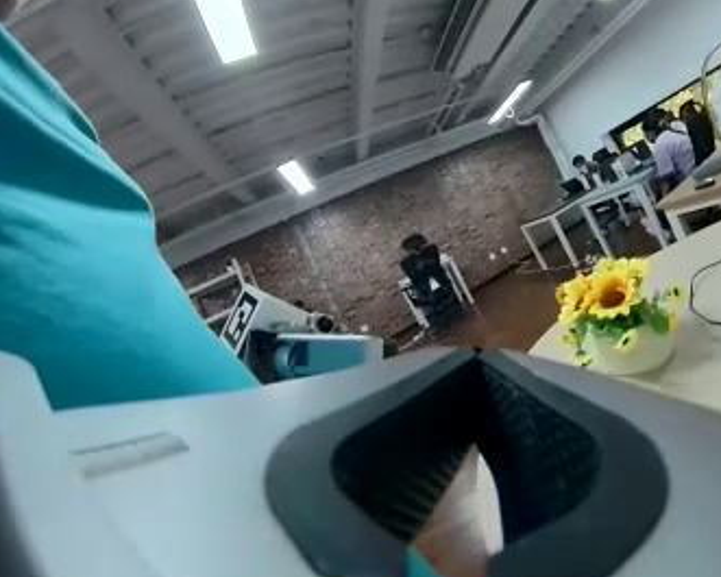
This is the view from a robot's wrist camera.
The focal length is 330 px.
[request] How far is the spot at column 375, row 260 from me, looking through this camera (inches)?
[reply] 215.2 in
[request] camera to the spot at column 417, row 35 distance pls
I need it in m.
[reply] 3.076 m
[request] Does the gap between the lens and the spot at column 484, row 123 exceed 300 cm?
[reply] yes
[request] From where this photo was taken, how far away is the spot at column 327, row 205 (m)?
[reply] 5.440 m
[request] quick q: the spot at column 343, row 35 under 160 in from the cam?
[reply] yes
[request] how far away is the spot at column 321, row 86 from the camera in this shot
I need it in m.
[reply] 3.448 m
